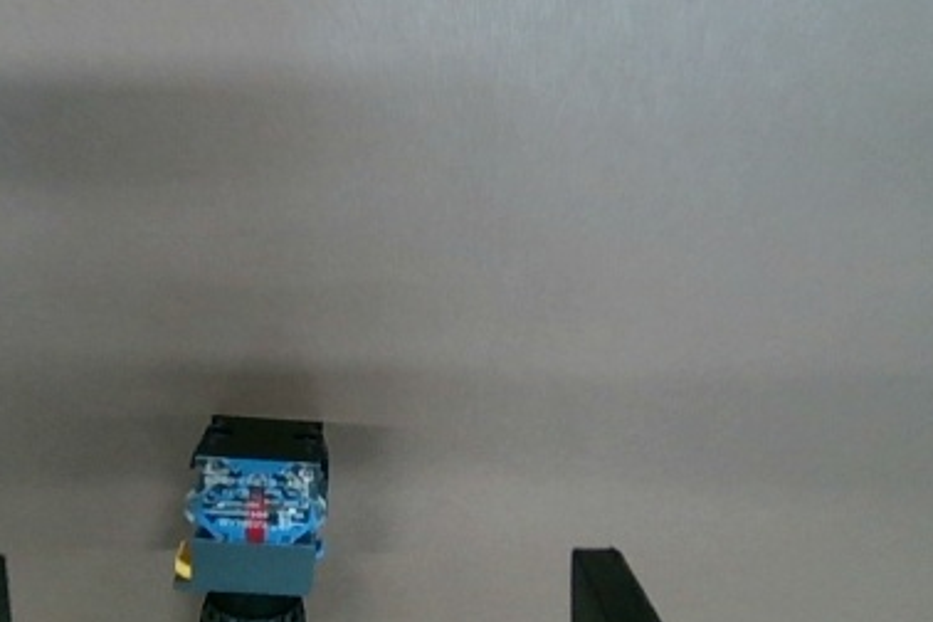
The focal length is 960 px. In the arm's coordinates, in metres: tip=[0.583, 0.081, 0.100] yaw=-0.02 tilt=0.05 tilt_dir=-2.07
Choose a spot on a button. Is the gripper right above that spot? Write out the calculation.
Button: at (252, 573)
Spot straight below the gripper: (321, 375)
Error right in the picture ≈ -0.016 m
Error up in the picture ≈ -0.040 m
Picture right, in the arm's axes = (cos(yaw), sin(yaw)) = (cos(-0.02), sin(-0.02)) = (1.000, -0.020)
Picture up, in the arm's axes = (-sin(yaw), cos(yaw)) = (0.020, 1.000)
Move = error right × picture right + error up × picture up = -0.016 × (1.000, -0.020) + (-0.040) × (0.020, 1.000) = (-0.017, -0.040) m
New position = tip + move = (0.583, 0.081) + (-0.017, -0.040) = (0.566, 0.041) m
Distance to move = √((-0.017)² + (-0.040)²) = 0.043 m
Lined up (within 0.02 m)? 0.043 ≥ 0.02, so no
